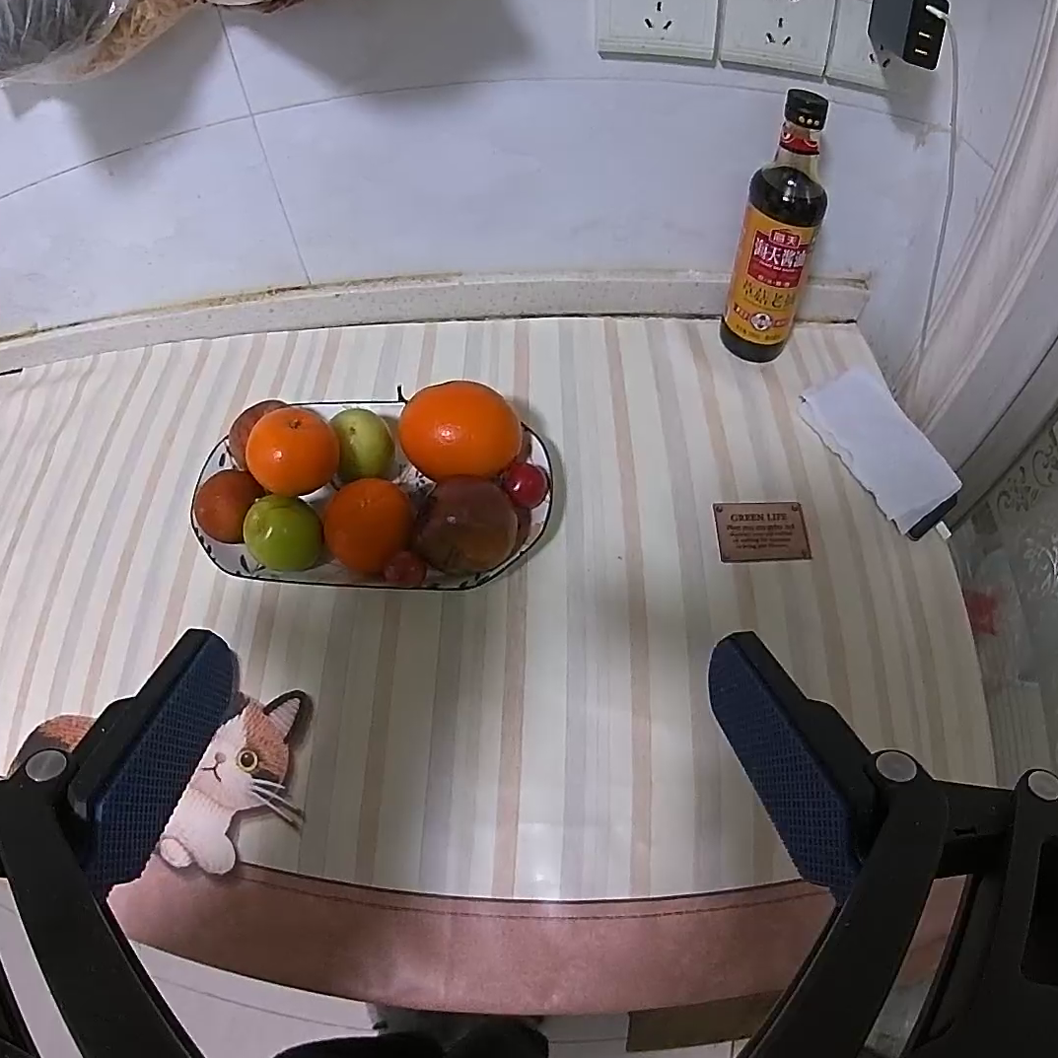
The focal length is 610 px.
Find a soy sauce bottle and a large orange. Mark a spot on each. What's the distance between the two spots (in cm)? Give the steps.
Soy sauce bottle: pixel (776, 239), depth: about 39.7 cm
Large orange: pixel (459, 429), depth: about 40.0 cm
Difference in the image plane: about 28.1 cm
Depth difference = 40.0 - 39.7 = 0.3 cm
Distance = sqrt(difference in the image plane^2 + depth difference^2) = sqrt(28.1^2 + 0.3^2) = 28.1 cm
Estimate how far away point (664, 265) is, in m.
0.51
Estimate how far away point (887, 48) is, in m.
0.27
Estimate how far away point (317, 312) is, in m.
0.56
